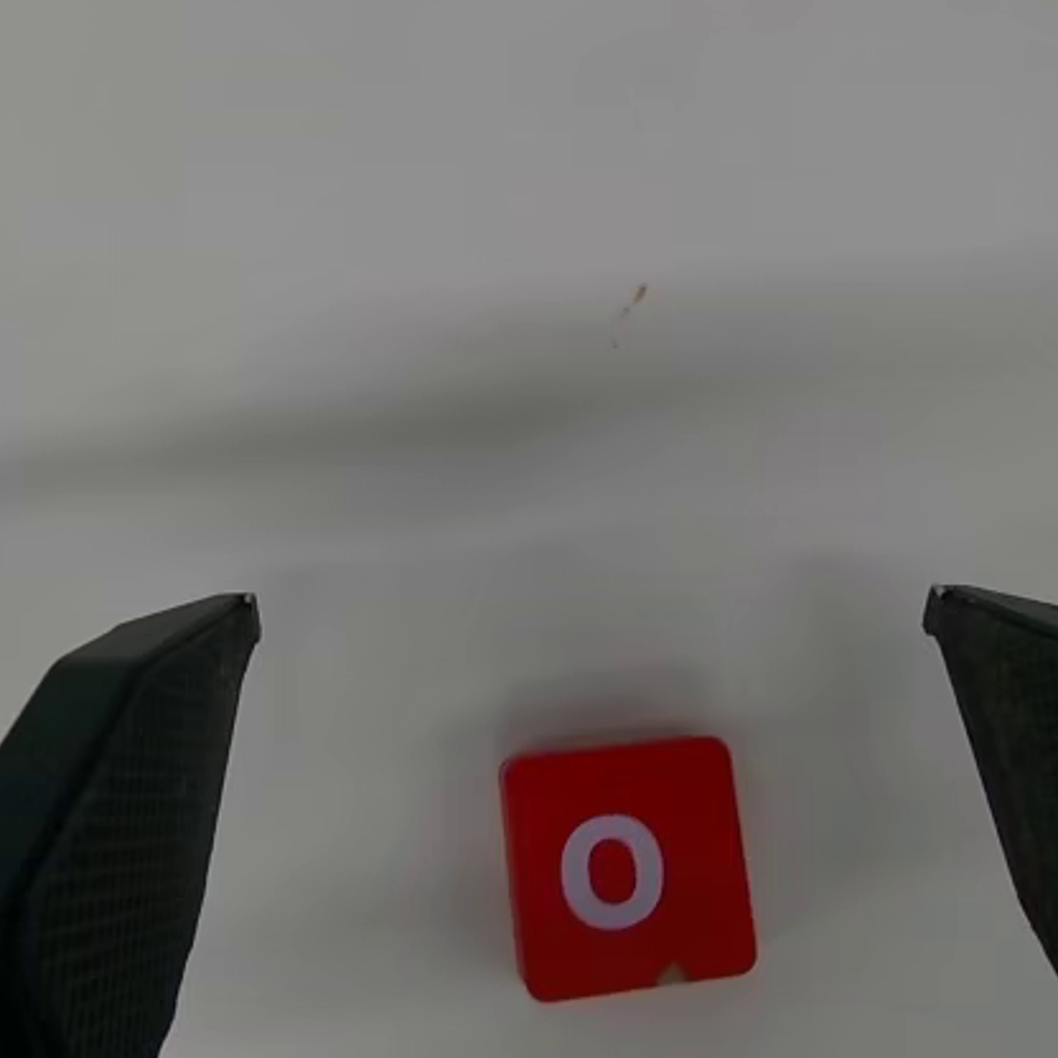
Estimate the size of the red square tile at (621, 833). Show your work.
Real size ≈ 2.9 cm
Edges: (610, 745), (642, 988)
Size in pixels = √((642 - 610)² + (988 - 745)²) = 245 px
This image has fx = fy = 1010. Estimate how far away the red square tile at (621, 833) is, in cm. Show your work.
Depth = focal length × real size / size in pixels = 1010 × 2.9 / 245 = 12.0 cm
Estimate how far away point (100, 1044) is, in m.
0.066
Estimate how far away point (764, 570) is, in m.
0.157
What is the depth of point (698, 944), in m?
0.124
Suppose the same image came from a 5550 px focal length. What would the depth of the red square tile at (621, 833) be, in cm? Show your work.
Depth = focal length × real size / size in pixels = 5550 × 2.9 / 245 = 65.7 cm
